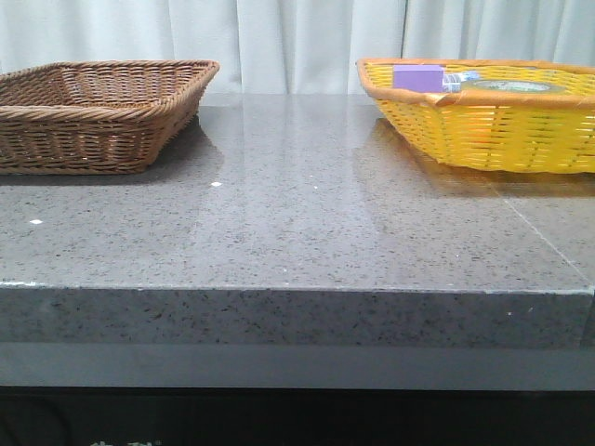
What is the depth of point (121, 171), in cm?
41.1
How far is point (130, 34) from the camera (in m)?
0.819
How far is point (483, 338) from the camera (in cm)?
26.0
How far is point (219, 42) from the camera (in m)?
0.802
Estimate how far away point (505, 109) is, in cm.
32.3
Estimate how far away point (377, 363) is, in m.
0.294
